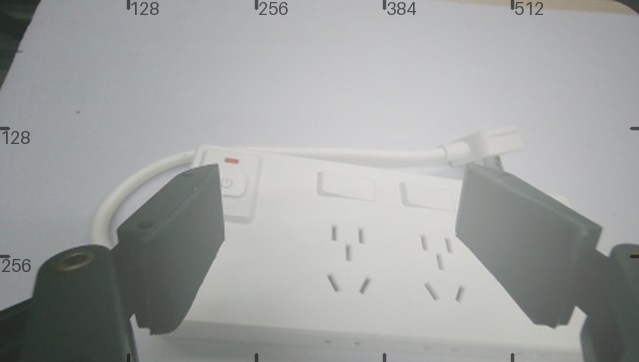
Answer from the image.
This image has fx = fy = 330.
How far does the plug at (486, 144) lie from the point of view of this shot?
Maybe 19.6 centimetres.
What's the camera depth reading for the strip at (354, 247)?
Somewhere near 14.9 centimetres.
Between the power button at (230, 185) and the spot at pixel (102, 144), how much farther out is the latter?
It's 3.0 centimetres deeper.
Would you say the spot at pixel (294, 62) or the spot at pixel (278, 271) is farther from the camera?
It would be the spot at pixel (294, 62).
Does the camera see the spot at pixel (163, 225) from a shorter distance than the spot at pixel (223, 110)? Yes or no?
yes
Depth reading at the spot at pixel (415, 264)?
Roughly 14.9 centimetres from the viewpoint.
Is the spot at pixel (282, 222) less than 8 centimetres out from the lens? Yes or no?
no
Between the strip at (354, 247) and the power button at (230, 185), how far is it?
The distance is about 6.4 centimetres.
